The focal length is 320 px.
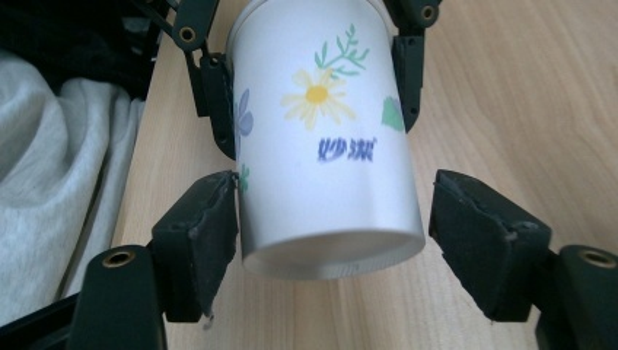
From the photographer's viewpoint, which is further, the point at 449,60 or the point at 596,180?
the point at 449,60

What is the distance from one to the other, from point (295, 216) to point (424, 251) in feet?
0.43

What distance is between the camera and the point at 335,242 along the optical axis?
0.07m

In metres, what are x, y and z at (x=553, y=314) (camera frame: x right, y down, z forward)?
(0.046, 0.026, 0.059)

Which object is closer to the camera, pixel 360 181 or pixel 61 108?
pixel 360 181

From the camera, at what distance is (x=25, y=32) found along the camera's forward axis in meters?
0.24

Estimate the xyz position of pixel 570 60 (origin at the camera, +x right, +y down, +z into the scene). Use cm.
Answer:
(19.1, -8.3, 22.9)

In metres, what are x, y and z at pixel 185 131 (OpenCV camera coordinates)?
(-0.092, -0.032, 0.238)

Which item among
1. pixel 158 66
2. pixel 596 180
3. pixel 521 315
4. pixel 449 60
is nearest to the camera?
pixel 521 315

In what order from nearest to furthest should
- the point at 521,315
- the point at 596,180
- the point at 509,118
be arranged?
1. the point at 521,315
2. the point at 596,180
3. the point at 509,118

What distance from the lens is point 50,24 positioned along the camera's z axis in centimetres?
25.3

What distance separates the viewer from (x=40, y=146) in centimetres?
21.4

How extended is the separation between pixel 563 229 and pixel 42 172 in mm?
316

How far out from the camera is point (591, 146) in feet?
0.64

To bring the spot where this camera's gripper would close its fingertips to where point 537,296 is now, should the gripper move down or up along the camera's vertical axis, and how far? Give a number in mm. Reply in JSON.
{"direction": "down", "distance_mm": 18}

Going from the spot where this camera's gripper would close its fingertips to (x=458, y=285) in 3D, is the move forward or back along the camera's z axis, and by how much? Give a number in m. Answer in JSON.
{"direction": "forward", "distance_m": 0.053}

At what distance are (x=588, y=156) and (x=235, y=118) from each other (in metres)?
0.21

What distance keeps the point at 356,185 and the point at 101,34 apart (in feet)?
1.05

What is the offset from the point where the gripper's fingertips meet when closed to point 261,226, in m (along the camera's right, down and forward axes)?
(-0.020, 0.005, -0.039)

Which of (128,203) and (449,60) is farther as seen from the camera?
(449,60)

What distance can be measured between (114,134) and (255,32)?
232 mm

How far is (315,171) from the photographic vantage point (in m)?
0.07

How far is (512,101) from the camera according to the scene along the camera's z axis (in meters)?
0.22

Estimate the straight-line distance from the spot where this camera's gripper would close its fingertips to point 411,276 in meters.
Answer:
0.09

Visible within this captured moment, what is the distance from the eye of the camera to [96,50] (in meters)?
0.28

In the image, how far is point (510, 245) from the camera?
0.06 metres
